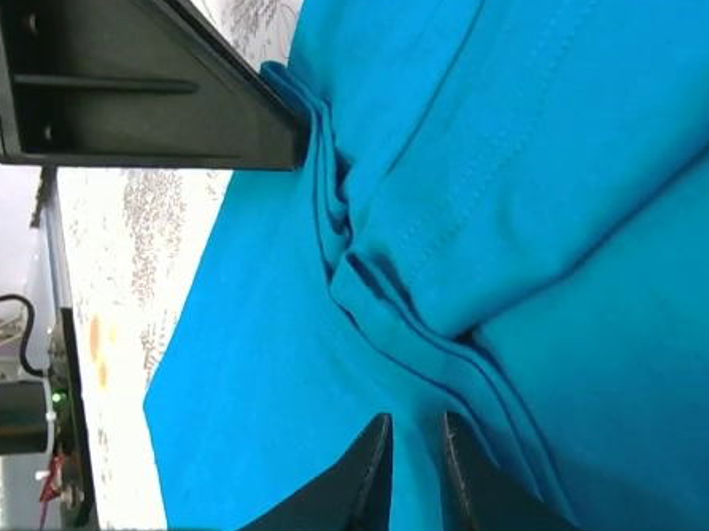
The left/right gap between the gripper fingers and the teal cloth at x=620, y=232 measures 4 cm to the right.
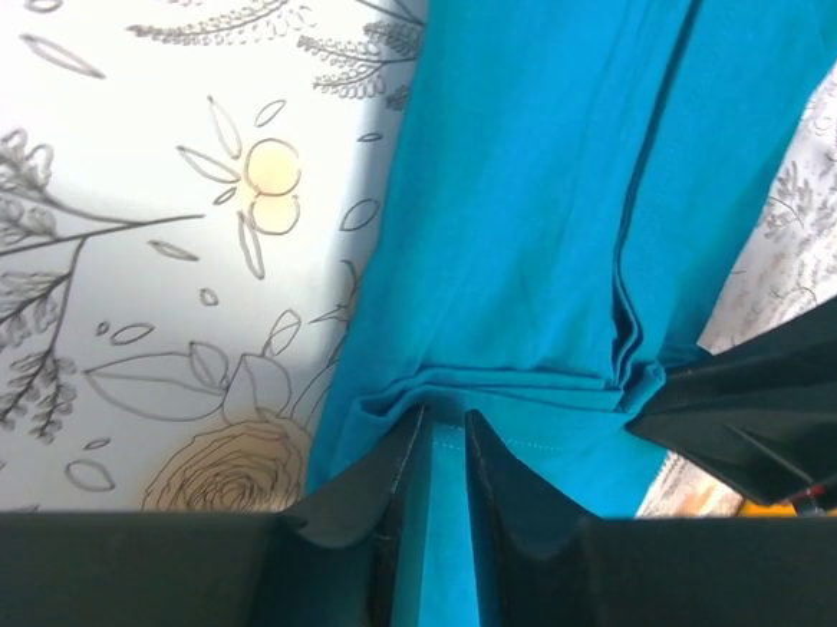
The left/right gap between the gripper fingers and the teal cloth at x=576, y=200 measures 4 cm to the right.
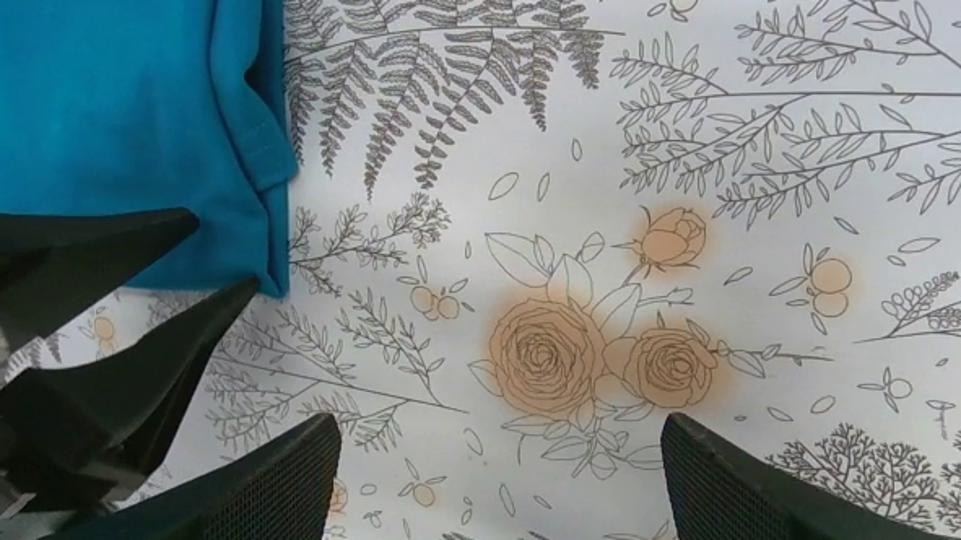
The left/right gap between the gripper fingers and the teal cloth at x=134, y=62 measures 12 cm to the left.
